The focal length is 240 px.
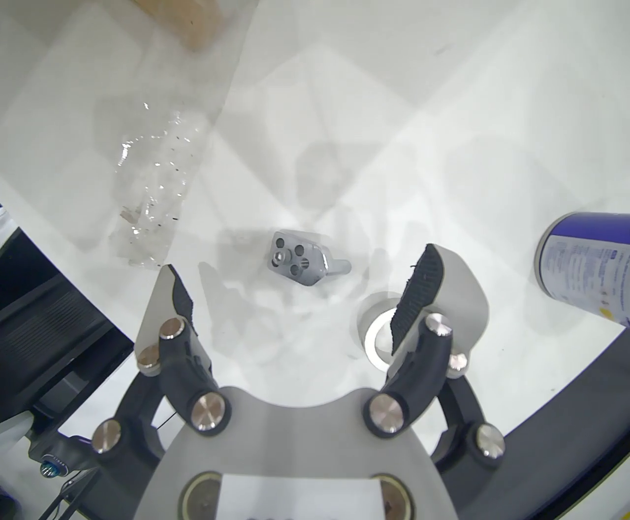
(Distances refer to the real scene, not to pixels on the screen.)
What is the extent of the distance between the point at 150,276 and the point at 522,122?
0.273m

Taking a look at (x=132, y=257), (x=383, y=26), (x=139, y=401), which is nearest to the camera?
(x=139, y=401)

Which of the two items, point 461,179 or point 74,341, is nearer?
point 461,179

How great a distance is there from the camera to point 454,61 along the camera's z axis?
0.136m

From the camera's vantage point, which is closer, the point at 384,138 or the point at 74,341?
the point at 384,138

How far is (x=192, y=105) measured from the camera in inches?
5.68

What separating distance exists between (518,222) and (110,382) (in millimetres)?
636

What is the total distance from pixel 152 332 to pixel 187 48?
0.164 metres

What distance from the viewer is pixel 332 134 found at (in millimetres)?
146

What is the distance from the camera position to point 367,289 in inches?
6.37

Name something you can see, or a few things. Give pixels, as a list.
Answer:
- spray can (586, 266)
- crumpled clear plastic bag (146, 196)
- white tape ring (371, 339)

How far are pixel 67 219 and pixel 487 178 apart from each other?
28.8 cm

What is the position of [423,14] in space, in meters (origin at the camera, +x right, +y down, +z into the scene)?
(0.075, -0.146, 0.132)

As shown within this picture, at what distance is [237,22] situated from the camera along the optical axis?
0.136 m

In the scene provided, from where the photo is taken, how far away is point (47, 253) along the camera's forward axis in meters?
0.162

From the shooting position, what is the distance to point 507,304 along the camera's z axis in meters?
0.161

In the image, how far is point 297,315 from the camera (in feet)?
0.546

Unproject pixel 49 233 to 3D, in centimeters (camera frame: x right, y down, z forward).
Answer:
(-18.2, -1.2, 16.0)
